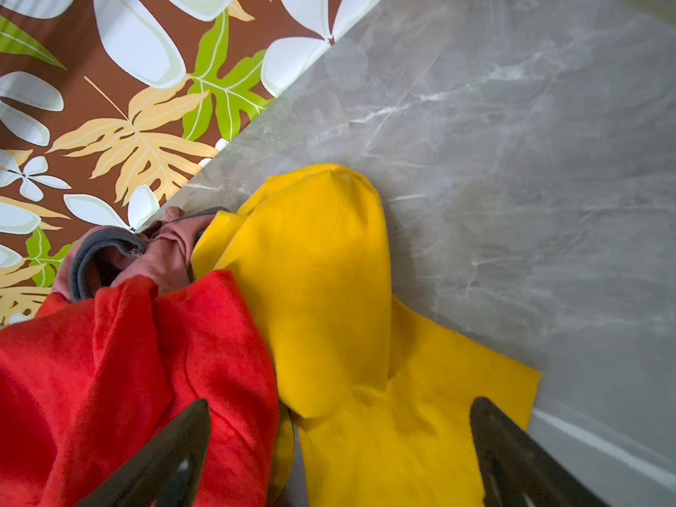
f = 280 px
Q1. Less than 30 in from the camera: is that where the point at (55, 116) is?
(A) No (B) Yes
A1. B

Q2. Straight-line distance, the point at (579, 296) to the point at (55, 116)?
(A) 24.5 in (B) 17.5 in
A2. A

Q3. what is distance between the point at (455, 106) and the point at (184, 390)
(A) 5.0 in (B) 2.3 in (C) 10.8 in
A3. C

